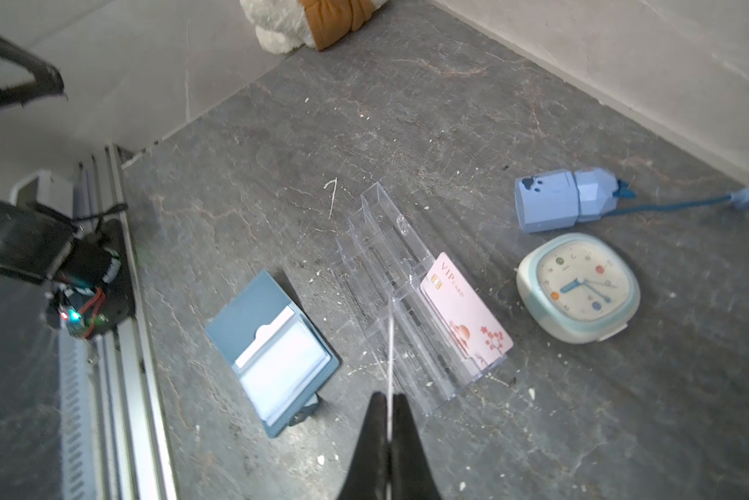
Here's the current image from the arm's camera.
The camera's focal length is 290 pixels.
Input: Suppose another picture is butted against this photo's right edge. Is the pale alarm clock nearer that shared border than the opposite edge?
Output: yes
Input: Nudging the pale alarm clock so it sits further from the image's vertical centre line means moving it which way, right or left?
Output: right
